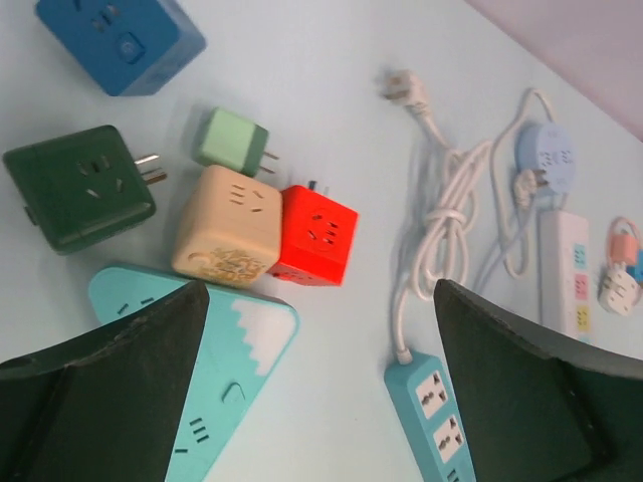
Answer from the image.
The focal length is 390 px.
Prompt: What's the along-axis gap between the gripper tips and the red cube socket near (313,236) in centimeters?
Response: 10

Prompt: For the next grasp on the beige cube socket near (225,226), shift left or shift right?
Response: left

Prompt: Can you tell how far the dark-green cube adapter near (78,186) is from the camera in centimeters?
Response: 21

Prompt: Which way is the blue cube near (121,40) from the gripper, left or right?
Response: left

Prompt: Where does the small light-green plug near (233,141) sit, left or right, with respect to the gripper?
Response: left

Prompt: Is the dark-green cube adapter near (78,186) right of the gripper or left of it?
Response: left

Prompt: What about the teal triangular power strip near (216,382), within 30 centimetres of the jaw tips? (Y/N)
Response: Y

Prompt: Robot, how far forward along the gripper's pointing direction is the blue cube near (121,40) from your fingertips in centimeters?
Response: 14

